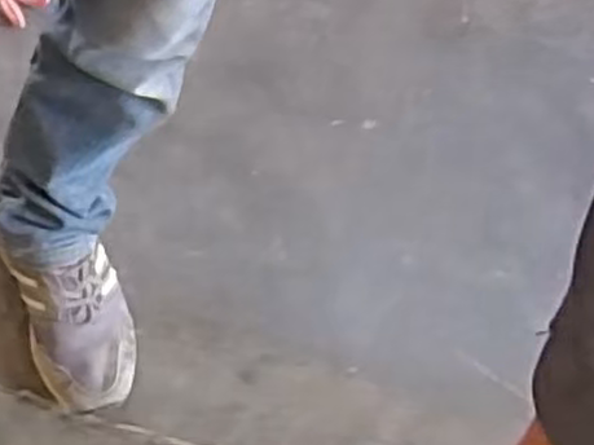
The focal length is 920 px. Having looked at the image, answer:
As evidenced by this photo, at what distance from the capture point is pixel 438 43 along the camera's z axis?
1256 millimetres

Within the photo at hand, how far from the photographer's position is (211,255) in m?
1.04

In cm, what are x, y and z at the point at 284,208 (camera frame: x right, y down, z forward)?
(-2.1, -1.5, 108.9)

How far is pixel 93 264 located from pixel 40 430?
177 millimetres

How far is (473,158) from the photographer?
1.22m

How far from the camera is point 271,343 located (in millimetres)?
1001

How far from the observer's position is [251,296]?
40.34 inches

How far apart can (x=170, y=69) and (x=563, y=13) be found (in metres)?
0.76

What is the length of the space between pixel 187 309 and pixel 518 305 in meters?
0.38

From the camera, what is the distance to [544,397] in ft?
1.22

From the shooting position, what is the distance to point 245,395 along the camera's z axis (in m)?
0.97

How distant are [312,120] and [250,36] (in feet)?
0.46

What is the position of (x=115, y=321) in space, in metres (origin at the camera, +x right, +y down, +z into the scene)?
(-0.182, 0.100, 0.916)

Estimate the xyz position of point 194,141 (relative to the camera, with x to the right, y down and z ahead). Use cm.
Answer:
(-12.5, -9.7, 111.8)

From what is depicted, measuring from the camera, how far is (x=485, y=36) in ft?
4.15

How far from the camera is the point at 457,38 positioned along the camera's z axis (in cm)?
126.5
